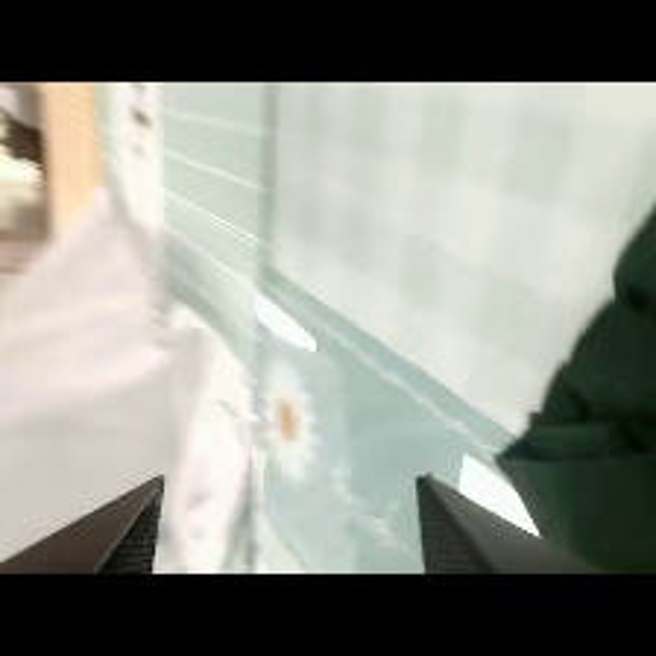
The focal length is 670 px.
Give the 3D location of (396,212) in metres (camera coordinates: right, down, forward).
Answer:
(0.074, -0.101, 0.444)

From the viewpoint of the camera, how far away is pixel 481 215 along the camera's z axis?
1.218 feet

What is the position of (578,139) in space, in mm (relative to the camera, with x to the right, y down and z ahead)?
(133, -103, 306)

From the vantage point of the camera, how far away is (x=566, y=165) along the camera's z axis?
1.032 ft

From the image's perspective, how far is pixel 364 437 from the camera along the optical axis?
514 millimetres

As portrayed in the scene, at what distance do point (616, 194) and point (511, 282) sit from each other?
2.98 inches

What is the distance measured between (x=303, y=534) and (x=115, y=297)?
364 millimetres

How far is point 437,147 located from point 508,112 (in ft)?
0.19

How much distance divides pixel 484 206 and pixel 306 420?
0.29 metres

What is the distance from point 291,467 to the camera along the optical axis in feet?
2.10

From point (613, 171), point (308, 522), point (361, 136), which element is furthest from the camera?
point (308, 522)

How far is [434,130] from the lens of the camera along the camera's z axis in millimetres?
395

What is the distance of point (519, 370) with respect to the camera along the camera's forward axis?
1.176 ft

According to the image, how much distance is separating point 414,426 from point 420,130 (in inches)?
7.46

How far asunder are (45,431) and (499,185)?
1.772 feet

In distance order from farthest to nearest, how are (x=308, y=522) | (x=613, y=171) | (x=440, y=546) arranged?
1. (x=308, y=522)
2. (x=613, y=171)
3. (x=440, y=546)

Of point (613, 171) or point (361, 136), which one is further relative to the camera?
point (361, 136)

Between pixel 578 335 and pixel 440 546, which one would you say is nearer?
pixel 440 546

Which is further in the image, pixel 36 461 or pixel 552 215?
pixel 36 461

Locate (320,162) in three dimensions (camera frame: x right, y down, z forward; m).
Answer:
(0.028, -0.160, 0.530)

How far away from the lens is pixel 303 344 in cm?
59.8

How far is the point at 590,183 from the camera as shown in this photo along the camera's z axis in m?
0.30

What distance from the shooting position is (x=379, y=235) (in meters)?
0.47
